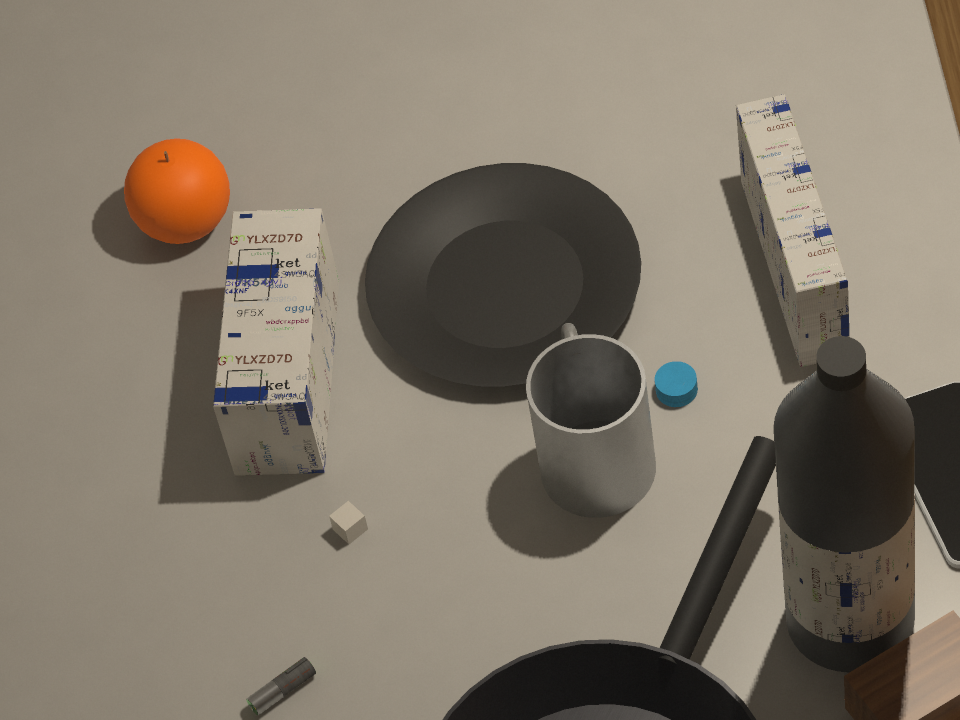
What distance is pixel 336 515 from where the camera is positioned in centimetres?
232.1

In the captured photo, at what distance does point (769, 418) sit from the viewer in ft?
7.71

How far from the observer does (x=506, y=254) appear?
245.4 centimetres

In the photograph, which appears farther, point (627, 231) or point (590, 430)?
point (627, 231)

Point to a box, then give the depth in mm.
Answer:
(277,342), 2323 mm

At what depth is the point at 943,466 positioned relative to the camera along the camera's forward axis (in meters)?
2.30

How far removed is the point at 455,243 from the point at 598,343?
0.23 meters

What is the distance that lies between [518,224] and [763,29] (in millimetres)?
262

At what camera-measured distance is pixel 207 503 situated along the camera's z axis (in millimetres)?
2360

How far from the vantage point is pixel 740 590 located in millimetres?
2270

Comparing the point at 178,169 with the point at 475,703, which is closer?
the point at 475,703

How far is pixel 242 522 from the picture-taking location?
234.8 cm

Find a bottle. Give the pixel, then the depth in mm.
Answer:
(846, 510), 2057 mm

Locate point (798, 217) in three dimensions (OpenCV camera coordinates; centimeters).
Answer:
(22.6, -10.1, 233.2)

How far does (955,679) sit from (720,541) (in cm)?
18.4

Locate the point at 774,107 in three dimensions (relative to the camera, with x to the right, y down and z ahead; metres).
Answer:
(0.214, -0.184, 2.392)

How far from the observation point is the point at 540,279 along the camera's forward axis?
2.44 m

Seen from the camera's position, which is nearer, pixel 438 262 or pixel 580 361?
pixel 580 361

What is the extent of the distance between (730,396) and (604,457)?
0.490 feet
